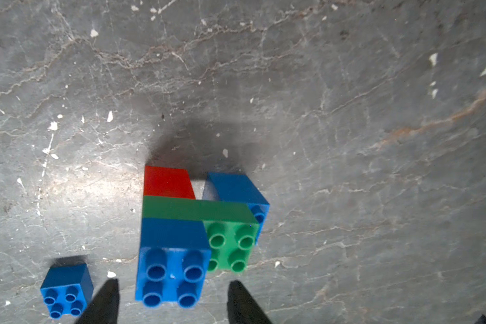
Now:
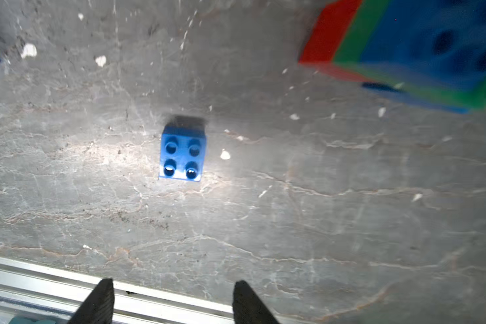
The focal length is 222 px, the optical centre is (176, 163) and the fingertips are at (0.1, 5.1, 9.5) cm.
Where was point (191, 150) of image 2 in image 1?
[67, 297]
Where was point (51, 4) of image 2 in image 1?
out of view
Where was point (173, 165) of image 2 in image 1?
[59, 309]
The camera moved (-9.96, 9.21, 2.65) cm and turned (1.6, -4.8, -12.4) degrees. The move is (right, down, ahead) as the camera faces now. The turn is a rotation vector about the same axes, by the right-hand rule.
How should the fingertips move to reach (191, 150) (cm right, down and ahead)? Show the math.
Same point in image 1: (67, 297)
Lens distortion: small
Corrected for the turn = (67, 297) rotated by (-1.6, 4.8, 12.4) degrees = (62, 276)
Parallax in x = 62 − 191 = -129 px
Pixels from centre = 62 − 176 = -114 px
Depth = (focal length × move right − pixels from centre × move ahead) / parallax = (222 × (-9.96) − (-114) × 2.65) / (-129) = (-2211.12 − (-302.1)) / (-129) = -1909.02 / (-129) = 14.8 cm
Right of the camera = (x − centre x) × depth / focal length = (191 − 176) × 14.8 / 222 = 1.0 cm
Down from the camera = (y − centre y) × depth / focal length = (150 − 163) × 14.8 / 222 = -0.9 cm
From the fingertips = (right, down, depth) − fingertips = (1.0, -0.9, 14.8) − (0.1, 5.1, 9.5) = (0.9, -6.0, 5.3) cm
Between the fingers? no
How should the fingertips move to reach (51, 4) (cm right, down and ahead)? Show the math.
Same point in image 1: out of view, so can't triangulate
Depth ≈ 14.7 cm
Right of the camera ≈ -8.3 cm
Down from the camera ≈ -9.9 cm
From the fingertips = (right, down, depth) − fingertips = (-8.3, -9.9, 14.7) − (0.1, 5.1, 9.5) = (-8.4, -15.0, 5.2) cm
Between the fingers? no
